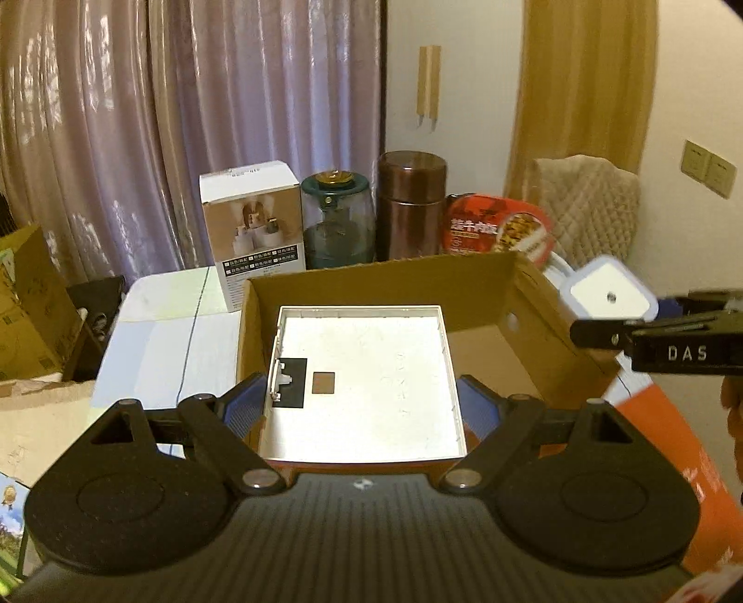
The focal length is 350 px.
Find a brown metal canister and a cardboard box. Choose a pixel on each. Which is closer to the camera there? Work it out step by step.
Brown metal canister: pixel (411, 178), depth ≈ 47.6 cm
Cardboard box: pixel (251, 206), depth ≈ 41.6 cm
Depths: 41.6 < 47.6
Closer to the camera: cardboard box
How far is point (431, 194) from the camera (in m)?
0.495
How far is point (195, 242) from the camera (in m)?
1.296
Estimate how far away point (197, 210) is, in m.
1.244
